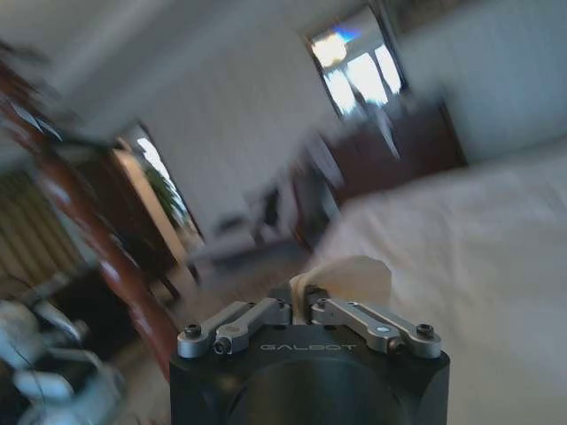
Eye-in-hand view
(1) Please tell me the depth of the spot at pixel (118, 166) as seen from the camera. Measure in feet.
Solution: 16.6
(2) Please tell me the depth of the spot at pixel (303, 62) as seen from the camera. Measure in feet.
Solution: 11.3
(3) Please tell me the depth of the spot at pixel (311, 105) as seen from the camera. Measure in feet.
Solution: 11.7
(4) Please tell me the depth of the spot at pixel (361, 88) as seen from the camera. Measure in feet.
Solution: 10.8
(5) Please tell me the depth of the spot at pixel (237, 103) as seen from the camera. Measure in feet.
Solution: 12.8
(6) Please tell me the depth of the spot at pixel (542, 309) as seen from the camera. Measure in feet.
Solution: 2.0
(7) Quick one: depth of the spot at pixel (123, 217) (feet)?
Solution: 16.2
(8) how far is it the spot at pixel (237, 103) to the spot at pixel (542, 309)
Measure in feet.
Solution: 12.1
